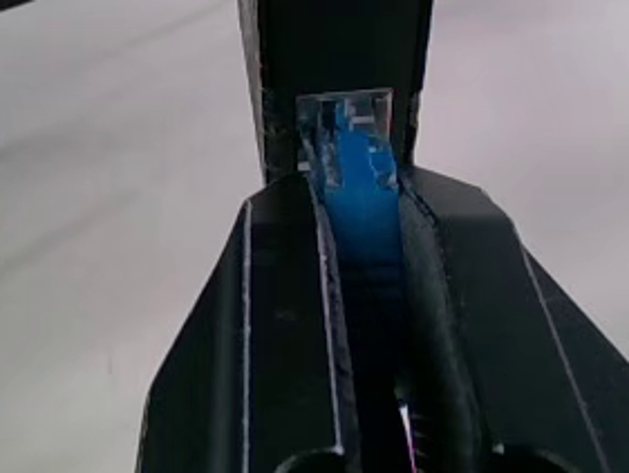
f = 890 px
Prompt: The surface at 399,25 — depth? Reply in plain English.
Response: The image puts the surface at 399,25 at a depth of 94 mm.

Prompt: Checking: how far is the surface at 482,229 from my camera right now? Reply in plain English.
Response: In this image, the depth of the surface at 482,229 is roughly 77 mm.

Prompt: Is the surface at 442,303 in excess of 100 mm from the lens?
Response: No.

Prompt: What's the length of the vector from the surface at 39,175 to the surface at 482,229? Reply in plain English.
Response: Measured in 3D, the distance from the surface at 39,175 to the surface at 482,229 is 261 mm.

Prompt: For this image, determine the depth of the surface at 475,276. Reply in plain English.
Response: Along the camera's viewing axis, the surface at 475,276 is 71 mm out.

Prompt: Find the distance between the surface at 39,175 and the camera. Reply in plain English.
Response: The surface at 39,175 lies at roughly 312 mm from the camera.

